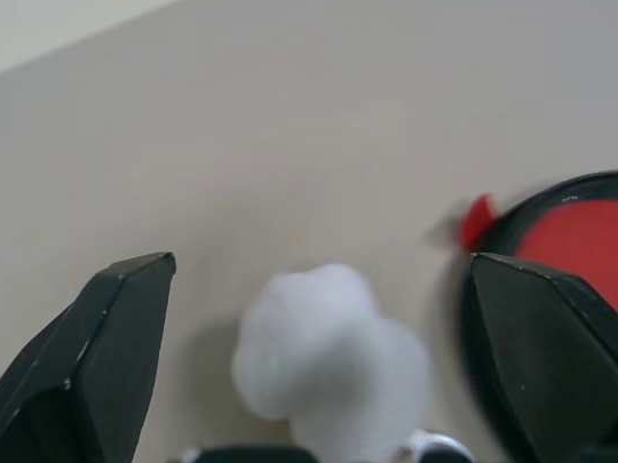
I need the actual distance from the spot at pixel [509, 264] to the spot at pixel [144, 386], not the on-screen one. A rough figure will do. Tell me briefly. Going straight from the spot at pixel [509, 264] to the spot at pixel [144, 386] covers 0.07 m.
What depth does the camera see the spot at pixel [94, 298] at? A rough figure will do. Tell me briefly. From the viewpoint of this photo, the spot at pixel [94, 298] is 0.07 m away.
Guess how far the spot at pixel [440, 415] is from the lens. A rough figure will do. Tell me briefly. In this image, the depth of the spot at pixel [440, 415] is roughly 0.15 m.
